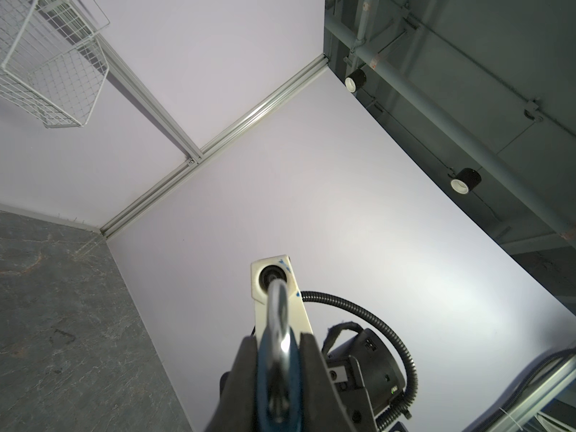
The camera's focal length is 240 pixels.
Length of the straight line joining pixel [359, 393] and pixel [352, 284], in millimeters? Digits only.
570
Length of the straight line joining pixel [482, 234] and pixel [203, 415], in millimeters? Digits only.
902
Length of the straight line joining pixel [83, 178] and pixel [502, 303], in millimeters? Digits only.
1152
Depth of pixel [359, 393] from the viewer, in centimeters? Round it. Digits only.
17
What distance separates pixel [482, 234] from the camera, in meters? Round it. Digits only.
0.73
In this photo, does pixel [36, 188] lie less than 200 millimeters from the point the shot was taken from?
no
